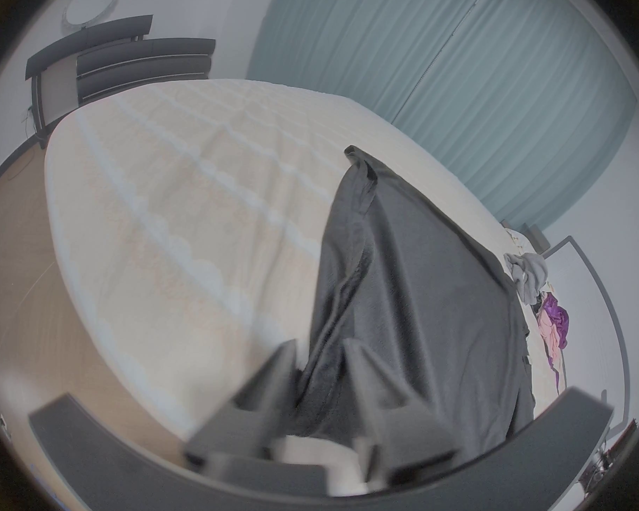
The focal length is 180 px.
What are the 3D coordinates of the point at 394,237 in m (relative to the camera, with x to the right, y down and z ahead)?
(0.085, -0.020, 0.196)

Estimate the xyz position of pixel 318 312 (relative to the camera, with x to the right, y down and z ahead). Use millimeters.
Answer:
(0, 39, 121)

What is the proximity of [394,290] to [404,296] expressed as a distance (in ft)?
0.039

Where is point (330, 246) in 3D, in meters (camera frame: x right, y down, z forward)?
(0.009, -0.008, 0.155)

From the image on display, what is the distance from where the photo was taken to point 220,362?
8.4cm

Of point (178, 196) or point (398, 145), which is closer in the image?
point (178, 196)

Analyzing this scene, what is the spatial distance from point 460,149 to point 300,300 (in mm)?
1677

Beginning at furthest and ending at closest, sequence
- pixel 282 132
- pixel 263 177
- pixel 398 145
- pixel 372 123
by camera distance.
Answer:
pixel 372 123 > pixel 398 145 > pixel 282 132 > pixel 263 177

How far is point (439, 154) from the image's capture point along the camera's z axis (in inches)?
45.86

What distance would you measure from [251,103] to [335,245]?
0.353 meters

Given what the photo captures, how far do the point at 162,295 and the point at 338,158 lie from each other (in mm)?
284

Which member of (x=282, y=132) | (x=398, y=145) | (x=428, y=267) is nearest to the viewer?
(x=428, y=267)

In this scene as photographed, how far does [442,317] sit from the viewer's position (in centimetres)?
16.8

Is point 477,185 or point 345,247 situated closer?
point 345,247

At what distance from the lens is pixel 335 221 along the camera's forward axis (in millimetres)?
172

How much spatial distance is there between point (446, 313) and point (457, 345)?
3.8 cm

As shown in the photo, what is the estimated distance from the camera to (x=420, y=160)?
0.603 meters

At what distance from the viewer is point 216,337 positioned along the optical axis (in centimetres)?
9.0

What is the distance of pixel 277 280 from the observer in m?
0.123

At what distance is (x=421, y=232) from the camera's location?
0.241m

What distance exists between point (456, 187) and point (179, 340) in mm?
1002

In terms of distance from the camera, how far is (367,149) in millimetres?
359
